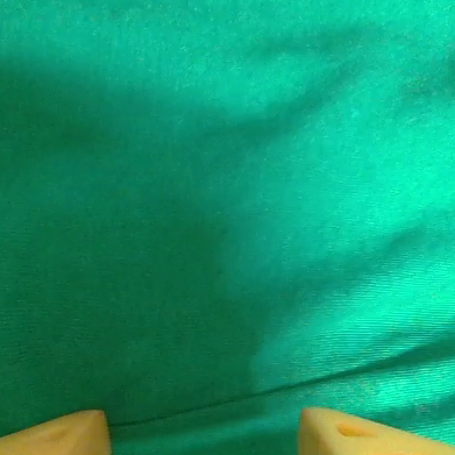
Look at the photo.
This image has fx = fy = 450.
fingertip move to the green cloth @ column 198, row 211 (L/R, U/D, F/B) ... left 0.001 metres, up 0.039 metres, forward 0.024 metres
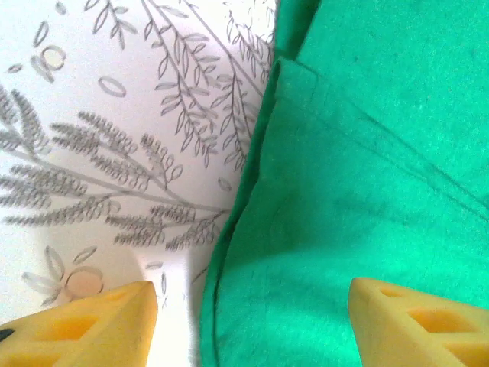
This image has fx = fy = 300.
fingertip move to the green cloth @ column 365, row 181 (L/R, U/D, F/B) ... right 0.048 metres, up 0.018 metres, forward 0.045 metres
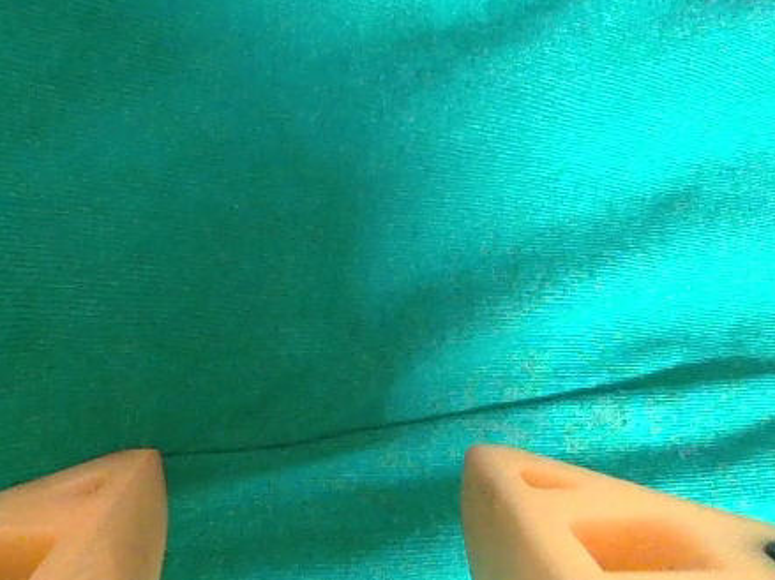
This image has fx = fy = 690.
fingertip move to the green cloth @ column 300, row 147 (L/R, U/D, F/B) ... left 0.002 metres, up 0.038 metres, forward 0.028 metres
